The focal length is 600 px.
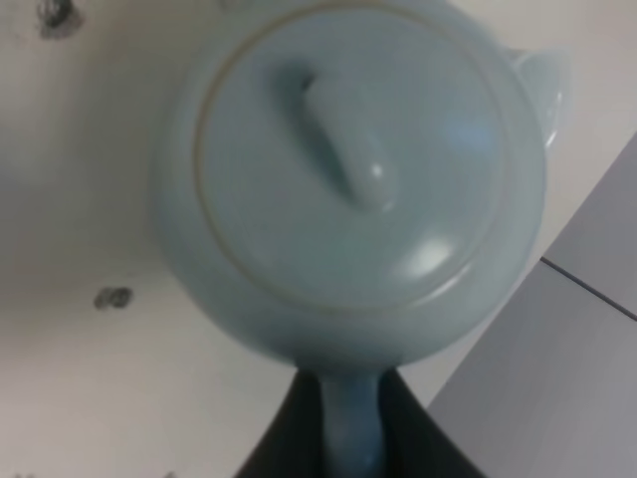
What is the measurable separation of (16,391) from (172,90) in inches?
4.28

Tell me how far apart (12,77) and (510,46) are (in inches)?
7.70

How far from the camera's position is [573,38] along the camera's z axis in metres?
0.29

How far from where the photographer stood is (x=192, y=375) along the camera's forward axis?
24.5cm

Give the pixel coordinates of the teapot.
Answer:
[348, 190]

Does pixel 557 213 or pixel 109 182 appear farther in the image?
pixel 557 213

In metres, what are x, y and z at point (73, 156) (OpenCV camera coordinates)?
(-0.067, -0.023, 0.165)

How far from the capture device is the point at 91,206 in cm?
17.7

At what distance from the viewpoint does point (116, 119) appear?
16.8 cm

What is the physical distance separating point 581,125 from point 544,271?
0.629 ft

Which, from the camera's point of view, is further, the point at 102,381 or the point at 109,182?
the point at 102,381

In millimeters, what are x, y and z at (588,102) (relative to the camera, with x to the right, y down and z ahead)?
(146, -75, 333)

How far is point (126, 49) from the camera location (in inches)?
6.29

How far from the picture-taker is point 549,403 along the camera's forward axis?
1.616 ft

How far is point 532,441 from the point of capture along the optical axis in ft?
1.62

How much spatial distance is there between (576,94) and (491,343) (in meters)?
0.26

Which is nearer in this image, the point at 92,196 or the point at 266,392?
the point at 92,196

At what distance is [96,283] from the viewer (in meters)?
0.19
